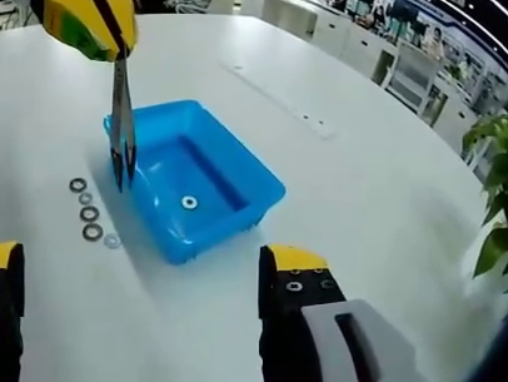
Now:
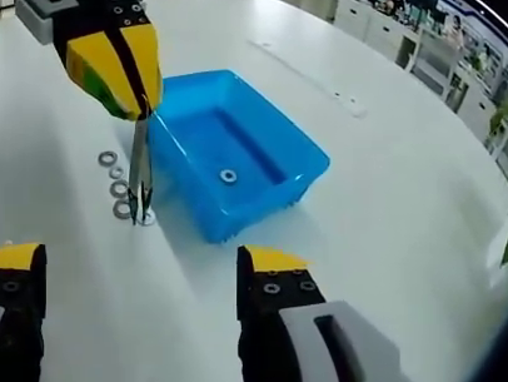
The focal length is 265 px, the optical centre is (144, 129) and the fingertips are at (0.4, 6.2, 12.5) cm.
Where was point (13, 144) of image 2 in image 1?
out of view
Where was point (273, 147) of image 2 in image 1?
[234, 175]
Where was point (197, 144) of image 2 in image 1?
[161, 172]
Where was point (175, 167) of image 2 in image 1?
[139, 195]
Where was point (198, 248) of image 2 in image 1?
[160, 269]
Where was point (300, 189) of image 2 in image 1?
[257, 216]
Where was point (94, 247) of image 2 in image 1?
[66, 267]
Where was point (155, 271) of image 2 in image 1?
[123, 290]
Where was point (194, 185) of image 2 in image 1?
[155, 212]
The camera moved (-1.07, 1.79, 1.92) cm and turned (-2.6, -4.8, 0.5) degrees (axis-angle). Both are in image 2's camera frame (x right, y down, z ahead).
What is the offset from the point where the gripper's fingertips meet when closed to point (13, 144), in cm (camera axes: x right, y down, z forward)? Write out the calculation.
Match in image 1: out of view, so can't triangulate
Estimated depth ≈ 27.2 cm
Right of the camera ≈ -14.7 cm
Down from the camera ≈ 1.7 cm
From the fingertips = (right, down, depth) - fingertips = (-14.7, 1.7, 27.2) - (0.4, 6.2, 12.5) = (-15.1, -4.5, 14.7) cm
If I closed now, would that point be between the fingertips? no
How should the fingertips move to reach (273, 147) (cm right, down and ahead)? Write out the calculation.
Match in image 1: (234, 175)
Lens distortion: too large to triangulate
Estimated depth ≈ 24.7 cm
Right of the camera ≈ 13.2 cm
Down from the camera ≈ 1.8 cm
From the fingertips = (right, down, depth) - fingertips = (13.2, 1.8, 24.7) - (0.4, 6.2, 12.5) = (12.8, -4.4, 12.2) cm
If I closed now, would that point be between the fingertips? no
